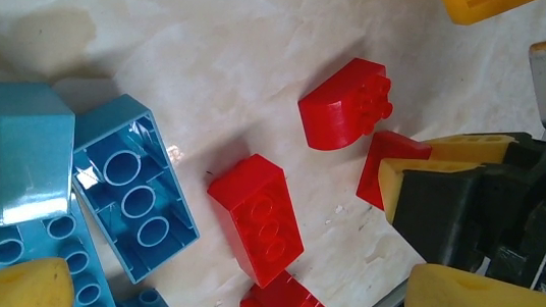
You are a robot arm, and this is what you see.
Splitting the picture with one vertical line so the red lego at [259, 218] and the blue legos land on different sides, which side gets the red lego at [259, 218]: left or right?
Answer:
right
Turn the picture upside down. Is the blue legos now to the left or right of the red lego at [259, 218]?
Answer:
right
